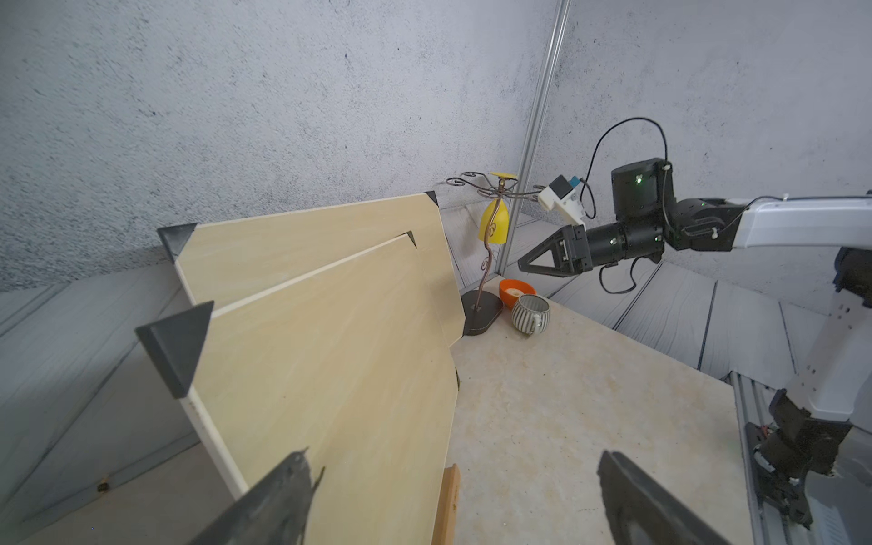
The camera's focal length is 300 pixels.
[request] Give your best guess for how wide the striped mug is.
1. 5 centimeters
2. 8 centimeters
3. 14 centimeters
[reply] 2
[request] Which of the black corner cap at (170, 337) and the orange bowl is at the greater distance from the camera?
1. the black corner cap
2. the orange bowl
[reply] 2
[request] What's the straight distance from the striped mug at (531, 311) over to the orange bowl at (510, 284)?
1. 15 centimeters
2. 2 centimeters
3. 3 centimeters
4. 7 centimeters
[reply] 1
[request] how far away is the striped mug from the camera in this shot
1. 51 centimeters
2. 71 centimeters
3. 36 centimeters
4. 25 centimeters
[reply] 2
